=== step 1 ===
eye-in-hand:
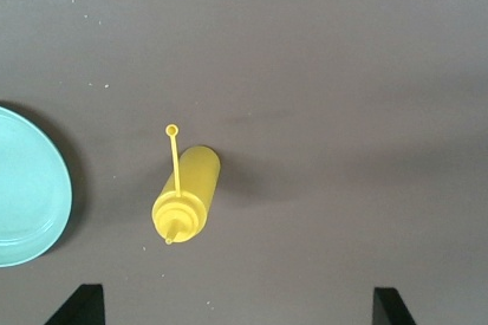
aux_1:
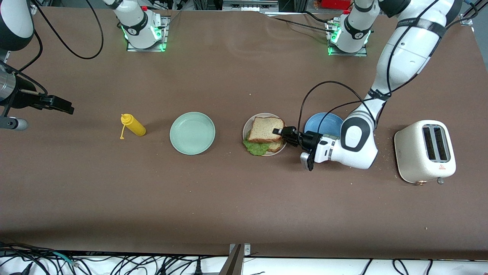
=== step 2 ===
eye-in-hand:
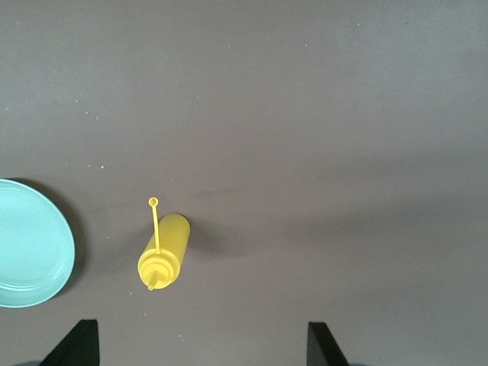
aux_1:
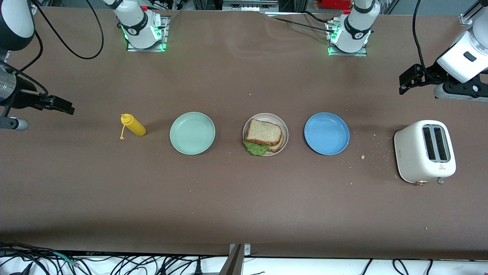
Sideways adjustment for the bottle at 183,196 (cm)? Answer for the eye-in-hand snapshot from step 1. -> left: 6.5
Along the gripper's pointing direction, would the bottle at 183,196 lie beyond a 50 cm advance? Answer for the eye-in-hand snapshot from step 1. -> No
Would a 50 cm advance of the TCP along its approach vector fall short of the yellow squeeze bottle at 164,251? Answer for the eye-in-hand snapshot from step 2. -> No
